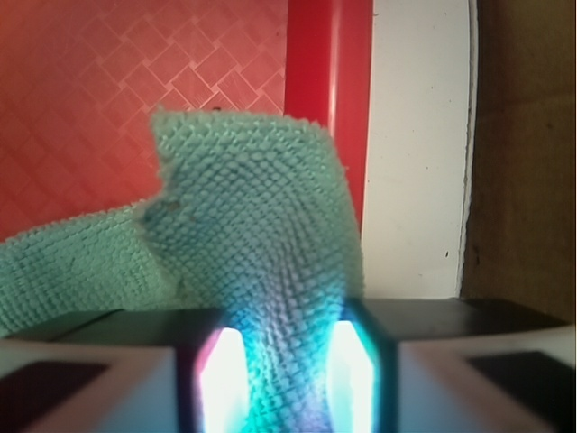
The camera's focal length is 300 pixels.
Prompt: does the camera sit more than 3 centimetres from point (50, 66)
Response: Yes.

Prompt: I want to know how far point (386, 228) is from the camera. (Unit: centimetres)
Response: The depth is 9.6 centimetres.

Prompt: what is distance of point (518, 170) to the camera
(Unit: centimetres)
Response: Maybe 8.5 centimetres.

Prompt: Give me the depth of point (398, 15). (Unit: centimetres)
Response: Roughly 8.5 centimetres.

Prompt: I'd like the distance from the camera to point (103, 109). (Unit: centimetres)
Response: Roughly 7.6 centimetres.

